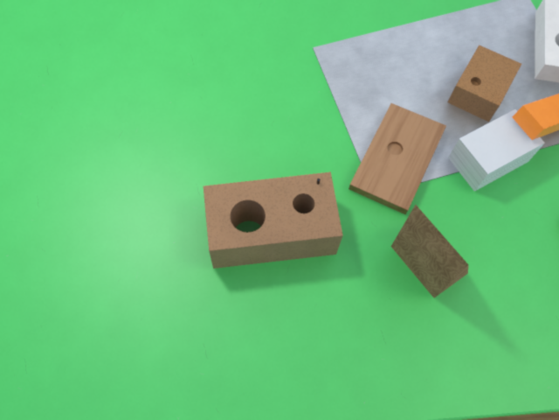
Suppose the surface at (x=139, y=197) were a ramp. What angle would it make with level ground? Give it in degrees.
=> 0
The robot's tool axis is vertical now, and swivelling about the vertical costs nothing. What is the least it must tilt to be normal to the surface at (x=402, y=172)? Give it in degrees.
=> 0
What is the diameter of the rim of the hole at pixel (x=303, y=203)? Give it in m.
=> 0.03
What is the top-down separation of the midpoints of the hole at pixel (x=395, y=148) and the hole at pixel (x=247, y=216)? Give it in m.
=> 0.23
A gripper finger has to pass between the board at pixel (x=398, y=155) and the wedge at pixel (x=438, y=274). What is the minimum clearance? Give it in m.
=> 0.02
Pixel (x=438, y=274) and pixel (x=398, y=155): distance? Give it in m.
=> 0.19
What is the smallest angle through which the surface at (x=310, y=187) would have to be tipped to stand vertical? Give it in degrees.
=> 90
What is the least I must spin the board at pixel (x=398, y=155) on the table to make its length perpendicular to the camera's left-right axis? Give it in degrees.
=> 23
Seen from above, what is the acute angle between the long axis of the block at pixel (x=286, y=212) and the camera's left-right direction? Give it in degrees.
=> 8
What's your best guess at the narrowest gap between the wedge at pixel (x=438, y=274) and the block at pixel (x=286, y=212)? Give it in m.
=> 0.07
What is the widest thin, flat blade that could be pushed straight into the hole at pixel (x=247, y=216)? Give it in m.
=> 0.04
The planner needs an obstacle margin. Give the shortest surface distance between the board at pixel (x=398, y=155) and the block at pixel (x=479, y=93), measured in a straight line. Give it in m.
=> 0.05
